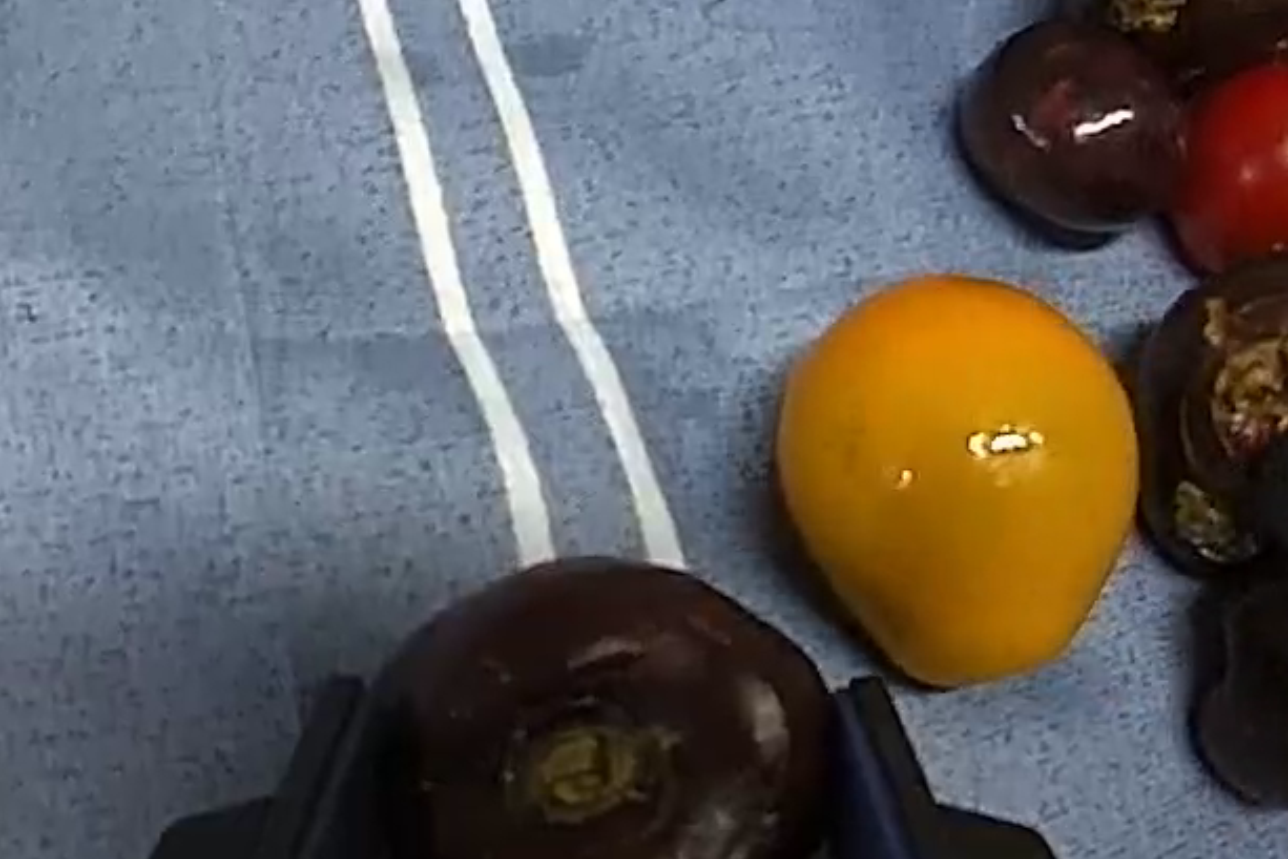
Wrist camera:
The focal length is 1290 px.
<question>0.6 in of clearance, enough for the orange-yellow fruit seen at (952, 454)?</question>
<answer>No</answer>
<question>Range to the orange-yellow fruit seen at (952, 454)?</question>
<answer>Roughly 4.9 in</answer>
